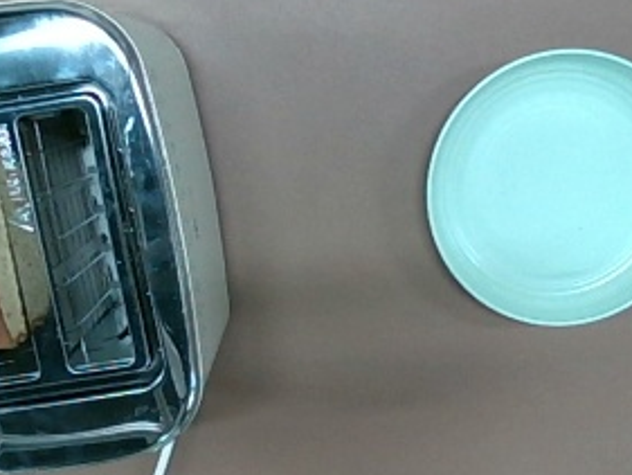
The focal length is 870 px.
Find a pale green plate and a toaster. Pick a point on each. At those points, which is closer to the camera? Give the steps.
Pale green plate: at (565, 172), depth ≈ 63.2 cm
Toaster: at (75, 93), depth ≈ 43.6 cm
Depths: 43.6 < 63.2
Closer: toaster
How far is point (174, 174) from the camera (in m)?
0.467
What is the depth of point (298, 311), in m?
0.653
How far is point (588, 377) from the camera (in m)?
0.670
